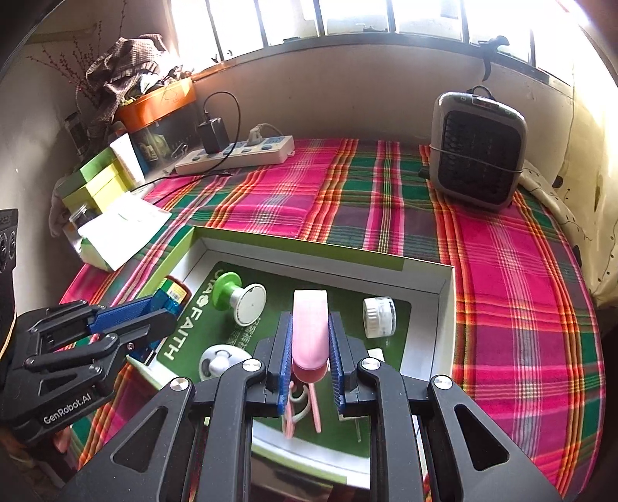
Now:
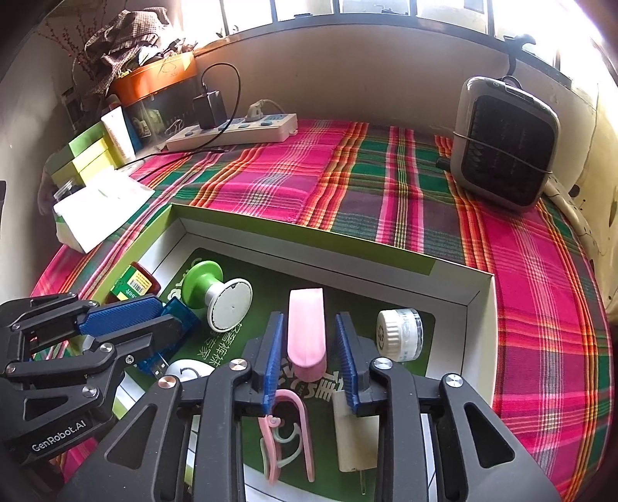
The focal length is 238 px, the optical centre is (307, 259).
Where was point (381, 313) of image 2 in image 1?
[365, 300]
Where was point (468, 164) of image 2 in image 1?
[443, 173]
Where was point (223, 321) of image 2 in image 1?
[245, 317]
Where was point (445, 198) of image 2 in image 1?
[424, 205]
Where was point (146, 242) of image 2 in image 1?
[175, 259]
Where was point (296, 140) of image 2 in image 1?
[294, 162]
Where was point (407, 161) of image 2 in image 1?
[392, 174]
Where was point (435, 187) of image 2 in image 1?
[416, 195]
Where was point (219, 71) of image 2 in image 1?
[220, 99]
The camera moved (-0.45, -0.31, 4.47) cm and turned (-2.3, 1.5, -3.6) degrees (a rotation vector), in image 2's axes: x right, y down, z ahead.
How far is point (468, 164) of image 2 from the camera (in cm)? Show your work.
In image 1: (443, 173)
Lens distortion: too large to triangulate
Depth ≈ 18.8 cm
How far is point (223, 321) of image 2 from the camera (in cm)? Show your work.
In image 1: (245, 317)
Lens distortion: too large to triangulate
Depth ≈ 12.4 cm
